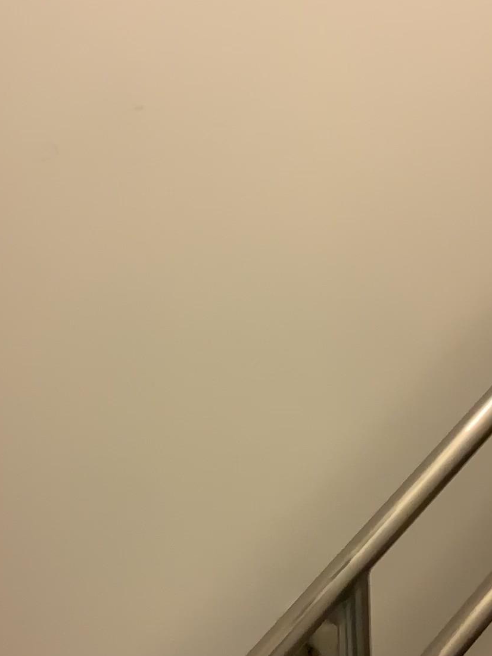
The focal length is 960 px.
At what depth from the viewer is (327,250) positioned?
952 mm

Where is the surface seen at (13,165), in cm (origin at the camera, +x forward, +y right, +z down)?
(79, -19, -13)

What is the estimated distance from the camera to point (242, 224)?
90 cm

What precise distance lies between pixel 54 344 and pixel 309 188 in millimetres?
290

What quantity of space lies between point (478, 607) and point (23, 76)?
69 centimetres

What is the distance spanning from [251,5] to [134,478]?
44 cm

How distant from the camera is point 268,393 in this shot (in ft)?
3.09

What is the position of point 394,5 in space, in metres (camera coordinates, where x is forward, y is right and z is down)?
(0.95, 0.14, -0.31)

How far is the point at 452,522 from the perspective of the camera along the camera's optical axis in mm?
1088

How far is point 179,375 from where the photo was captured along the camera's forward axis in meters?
0.89

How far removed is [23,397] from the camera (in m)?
0.81

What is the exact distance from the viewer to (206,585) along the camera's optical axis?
937 millimetres

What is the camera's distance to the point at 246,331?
919 millimetres

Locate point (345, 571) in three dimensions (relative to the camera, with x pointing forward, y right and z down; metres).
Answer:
(0.91, 0.10, 0.24)

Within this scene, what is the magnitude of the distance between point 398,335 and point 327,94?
0.26 metres

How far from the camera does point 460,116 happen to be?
3.32 feet

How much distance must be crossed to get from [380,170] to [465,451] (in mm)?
337
